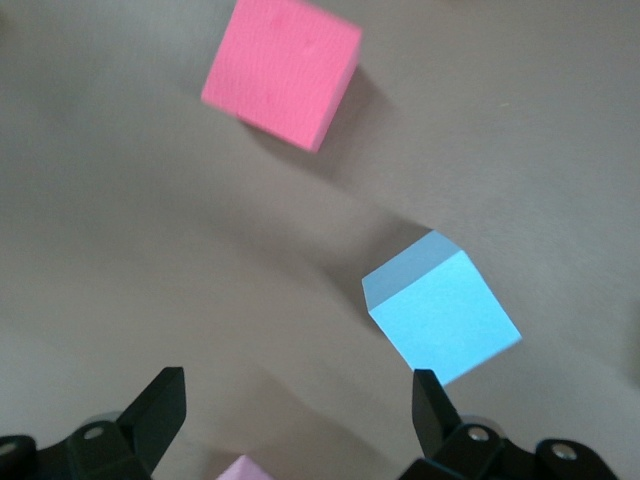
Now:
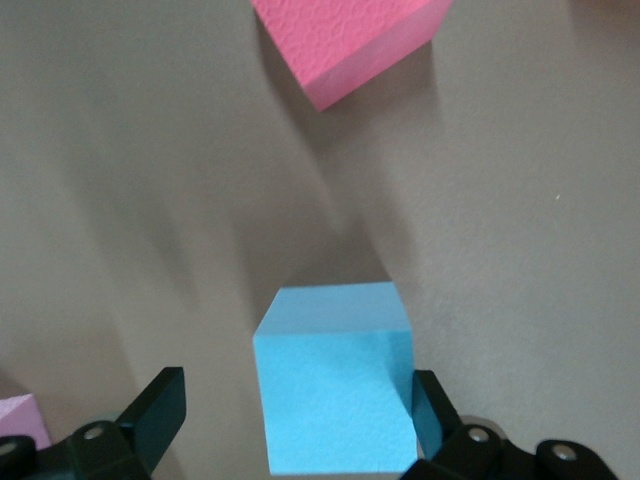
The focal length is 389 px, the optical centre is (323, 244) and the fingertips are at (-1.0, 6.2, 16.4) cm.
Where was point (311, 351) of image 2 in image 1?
[408, 300]
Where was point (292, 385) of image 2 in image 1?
[410, 328]
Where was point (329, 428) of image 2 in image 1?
[448, 341]
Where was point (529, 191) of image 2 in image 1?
[483, 113]
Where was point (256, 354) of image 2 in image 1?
[376, 321]
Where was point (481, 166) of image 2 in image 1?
[441, 118]
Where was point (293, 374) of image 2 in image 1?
[407, 321]
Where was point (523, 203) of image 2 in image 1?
[485, 123]
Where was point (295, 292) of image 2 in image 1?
[373, 275]
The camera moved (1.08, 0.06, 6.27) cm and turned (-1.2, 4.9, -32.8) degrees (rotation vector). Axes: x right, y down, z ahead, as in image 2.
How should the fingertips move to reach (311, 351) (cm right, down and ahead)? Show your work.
Same point in image 1: (408, 300)
Lens distortion: small
Without the rotation = (408, 300) rotated by (1.2, -4.9, 32.8) degrees = (334, 319)
Parallax in y = 319 - 351 = -32 px
Pixels from centre = 319 - 244 = 75 px
Depth = (focal length × move down - pixels from centre × move ahead) / parallax = (389 × 0.06 - 75 × 6.27) / (-32) = (23.34 - 470.25) / (-32) = -446.91 / (-32) = 14.0 cm
Right of the camera = (x - centre x) × depth / focal length = (311 - 323) × 14.0 / 389 = -0.4 cm
Down from the camera = (y - centre y) × depth / focal length = (351 - 244) × 14.0 / 389 = 3.9 cm
From the fingertips = (right, down, depth) - fingertips = (-0.4, 3.9, 14.0) - (-1.0, 6.2, 16.4) = (0.6, -2.3, -2.4) cm
Between the fingers? no
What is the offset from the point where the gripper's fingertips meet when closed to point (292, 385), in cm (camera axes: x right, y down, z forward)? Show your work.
Same point in image 1: (410, 328)
Lens distortion: small
Without the rotation = (410, 328) rotated by (1.2, -4.9, 32.8) degrees = (321, 343)
Parallax in y = 343 - 385 = -42 px
Pixels from centre = 343 - 244 = 99 px
Depth = (focal length × move down - pixels from centre × move ahead) / parallax = (389 × 0.06 - 99 × 6.27) / (-42) = (23.34 - 620.73) / (-42) = -597.39 / (-42) = 14.2 cm
Right of the camera = (x - centre x) × depth / focal length = (292 - 323) × 14.2 / 389 = -1.1 cm
Down from the camera = (y - centre y) × depth / focal length = (385 - 244) × 14.2 / 389 = 5.1 cm
From the fingertips = (right, down, depth) - fingertips = (-1.1, 5.1, 14.2) - (-1.0, 6.2, 16.4) = (-0.1, -1.1, -2.2) cm
Between the fingers? maybe
